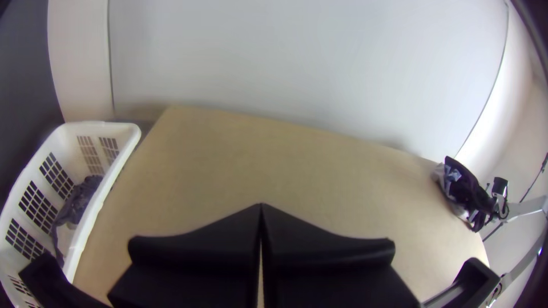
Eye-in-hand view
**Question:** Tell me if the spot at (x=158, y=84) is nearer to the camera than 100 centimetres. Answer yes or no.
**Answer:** Yes

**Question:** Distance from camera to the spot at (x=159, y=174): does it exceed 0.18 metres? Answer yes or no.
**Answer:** Yes

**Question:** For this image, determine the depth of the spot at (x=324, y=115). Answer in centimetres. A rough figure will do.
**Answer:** 69 centimetres

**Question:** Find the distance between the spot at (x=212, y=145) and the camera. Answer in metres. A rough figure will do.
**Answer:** 0.45 metres

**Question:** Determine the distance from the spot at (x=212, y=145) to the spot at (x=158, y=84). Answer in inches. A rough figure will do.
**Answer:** 16 inches

